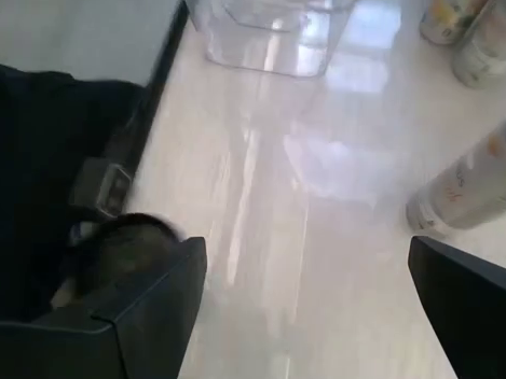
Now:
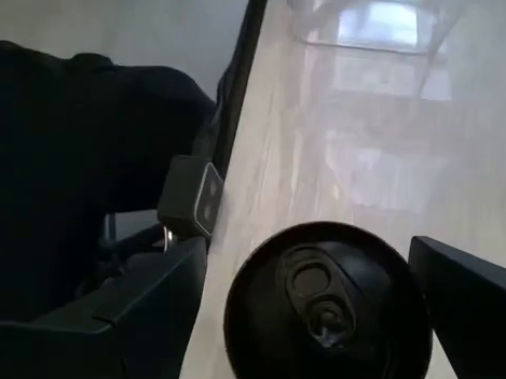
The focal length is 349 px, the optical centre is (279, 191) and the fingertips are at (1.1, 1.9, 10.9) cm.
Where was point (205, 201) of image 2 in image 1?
[111, 194]
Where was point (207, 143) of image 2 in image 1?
[121, 146]
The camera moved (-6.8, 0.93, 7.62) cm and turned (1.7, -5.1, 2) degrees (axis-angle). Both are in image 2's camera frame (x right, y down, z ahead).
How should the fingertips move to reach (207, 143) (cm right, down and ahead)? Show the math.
In image 1: (121, 146)
Lens distortion: small
Without the rotation = (121, 146) rotated by (-1.7, 5.1, -2) degrees = (156, 163)
Disparity in x = 156 - 207 = -51 px
Pixels from centre = 156 - 279 = -123 px
Depth = (focal length × move right - pixels from centre × move ahead) / disparity = (349 × (-6.8) - (-123) × 7.62) / (-51) = (-2373.2 - (-937.26)) / (-51) = -1435.94 / (-51) = 28.2 cm
Right of the camera = (x - centre x) × depth / focal length = (207 - 279) × 28.2 / 349 = -5.8 cm
Down from the camera = (y - centre y) × depth / focal length = (143 - 191) × 28.2 / 349 = -3.9 cm
Offset = (right, down, depth) - fingertips = (-5.8, -3.9, 28.2) - (1.1, 1.9, 10.9) = (-6.9, -5.8, 17.3) cm
Between the fingers? no
